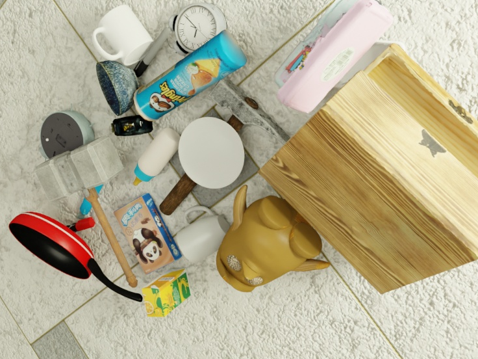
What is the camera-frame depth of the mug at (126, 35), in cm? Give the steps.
Edges: (103, 16), (137, 63)
Actual size parallel to the image plane ~ 11.1 cm
Apparent size = sqrt((137 - 103)**2 + (63 - 16)**2) = 58 px
Focal length ~ 600 px
Distance from the camera = focal length * actual size / apparent size = 600 * 11.1 / 58 = 114.8 cm
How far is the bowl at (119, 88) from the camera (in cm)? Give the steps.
Edges: (105, 60), (125, 112)
Actual size parallel to the image plane ~ 11.1 cm
Apparent size = sqrt((125 - 105)**2 + (112 - 60)**2) = 56 px
Distance from the camera = focal length * actual size / apparent size = 600 * 11.1 / 56 = 118.9 cm
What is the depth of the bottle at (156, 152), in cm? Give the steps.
Edges: (175, 130), (135, 185)
Actual size parallel to the image plane ~ 13.7 cm
Apparent size = sqrt((175 - 135)**2 + (185 - 130)**2) = 68 px
Distance from the camera = focal length * actual size / apparent size = 600 * 13.7 / 68 = 120.9 cm
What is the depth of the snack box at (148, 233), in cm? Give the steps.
Edges: (131, 202), (164, 266)
Actual size parallel to the image plane ~ 15.1 cm
Apparent size = sqrt((164 - 131)**2 + (266 - 202)**2) = 72 px
Distance from the camera = focal length * actual size / apparent size = 600 * 15.1 / 72 = 125.8 cm
